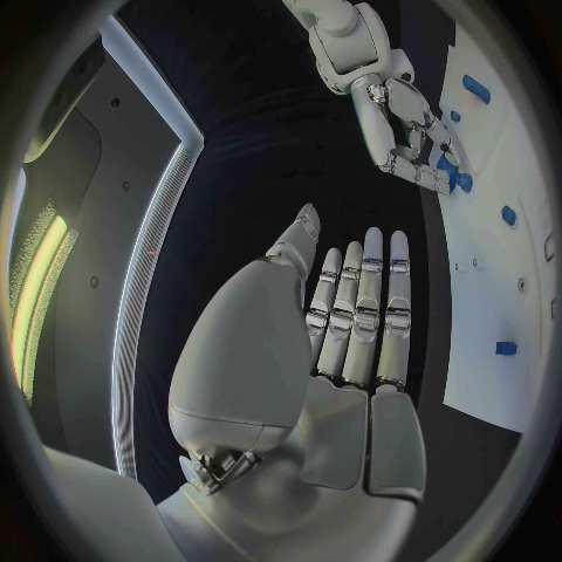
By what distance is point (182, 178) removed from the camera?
1.216 metres

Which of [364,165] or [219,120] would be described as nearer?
[364,165]

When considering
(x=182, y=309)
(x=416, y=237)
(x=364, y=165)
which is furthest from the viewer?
(x=182, y=309)

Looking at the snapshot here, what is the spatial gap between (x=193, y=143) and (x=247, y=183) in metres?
0.980

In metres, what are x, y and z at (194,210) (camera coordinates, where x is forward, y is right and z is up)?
(1.084, -0.692, 0.449)

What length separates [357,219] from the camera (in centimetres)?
64.4

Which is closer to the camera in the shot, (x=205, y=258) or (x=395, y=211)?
(x=395, y=211)

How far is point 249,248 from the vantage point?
0.802m

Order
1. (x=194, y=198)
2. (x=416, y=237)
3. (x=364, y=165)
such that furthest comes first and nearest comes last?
(x=194, y=198) → (x=364, y=165) → (x=416, y=237)

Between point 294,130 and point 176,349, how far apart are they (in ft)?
4.669

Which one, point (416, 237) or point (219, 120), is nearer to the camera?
point (416, 237)

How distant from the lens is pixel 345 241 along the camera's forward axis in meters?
0.638

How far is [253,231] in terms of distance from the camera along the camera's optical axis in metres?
0.821

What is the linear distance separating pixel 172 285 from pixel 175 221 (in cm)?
50.1

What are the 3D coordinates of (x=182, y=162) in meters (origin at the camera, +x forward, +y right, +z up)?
(1.183, -0.980, 0.926)

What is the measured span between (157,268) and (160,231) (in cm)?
26.8

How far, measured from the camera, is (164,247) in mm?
1132

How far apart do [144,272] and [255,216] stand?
3.505ft

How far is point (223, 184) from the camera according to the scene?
40.51 inches

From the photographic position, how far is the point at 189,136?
1177mm

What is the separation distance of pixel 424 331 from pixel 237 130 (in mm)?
1764

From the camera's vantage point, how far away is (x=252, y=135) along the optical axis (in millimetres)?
1076

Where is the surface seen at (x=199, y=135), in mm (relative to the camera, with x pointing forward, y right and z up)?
(1259, -881, 1234)
